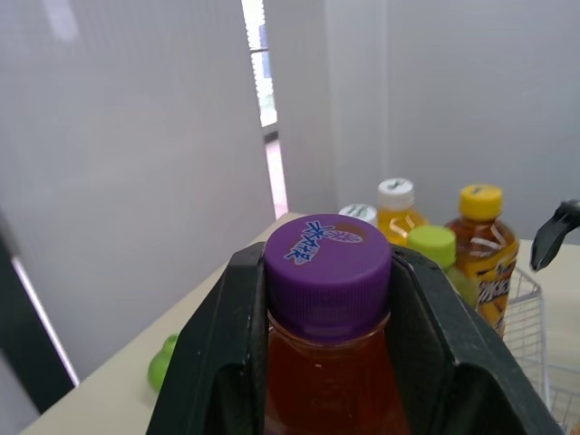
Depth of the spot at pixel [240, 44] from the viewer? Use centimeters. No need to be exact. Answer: Approximately 87 cm.
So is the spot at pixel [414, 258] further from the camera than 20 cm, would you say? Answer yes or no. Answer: no
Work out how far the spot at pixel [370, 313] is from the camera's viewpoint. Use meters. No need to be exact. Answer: Roughly 0.08 m.
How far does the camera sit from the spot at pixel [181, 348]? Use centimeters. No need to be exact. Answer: About 6 cm.
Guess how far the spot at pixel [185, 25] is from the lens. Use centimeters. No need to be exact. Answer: About 76 cm from the camera.
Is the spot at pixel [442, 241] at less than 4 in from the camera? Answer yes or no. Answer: no
